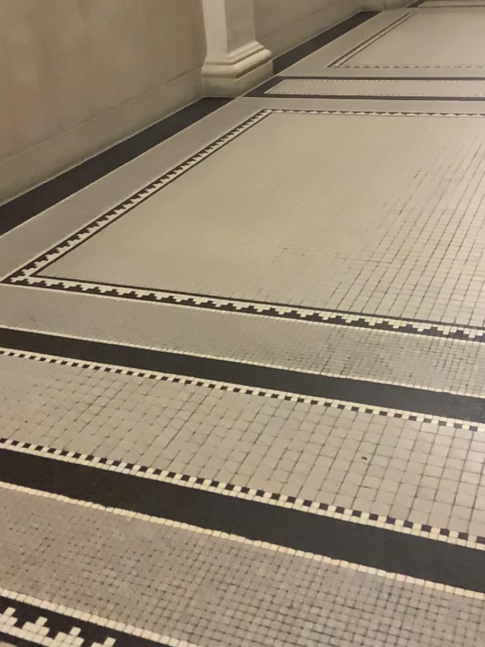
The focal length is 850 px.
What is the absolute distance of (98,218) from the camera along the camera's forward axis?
391 centimetres

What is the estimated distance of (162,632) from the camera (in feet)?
5.59

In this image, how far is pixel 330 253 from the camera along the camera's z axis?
3339 millimetres

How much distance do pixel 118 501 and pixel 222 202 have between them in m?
2.16

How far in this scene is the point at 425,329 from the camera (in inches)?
107

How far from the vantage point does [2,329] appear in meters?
2.94

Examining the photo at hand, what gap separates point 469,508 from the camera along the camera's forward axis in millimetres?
1951

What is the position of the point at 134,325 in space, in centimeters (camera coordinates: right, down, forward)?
(-37, 1, 292)

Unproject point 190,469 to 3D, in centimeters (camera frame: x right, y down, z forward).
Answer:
(-13, 37, 217)

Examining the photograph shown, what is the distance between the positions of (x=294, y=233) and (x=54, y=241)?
1.04 m

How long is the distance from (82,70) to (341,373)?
9.51 ft

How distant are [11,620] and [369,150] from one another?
3.40m

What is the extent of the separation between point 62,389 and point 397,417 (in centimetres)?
100

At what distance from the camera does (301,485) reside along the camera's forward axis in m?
2.08

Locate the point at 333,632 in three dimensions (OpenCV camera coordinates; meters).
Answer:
(0.18, 0.60, 1.68)

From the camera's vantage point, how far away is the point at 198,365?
2.64m

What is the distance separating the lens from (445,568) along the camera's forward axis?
1.80 m
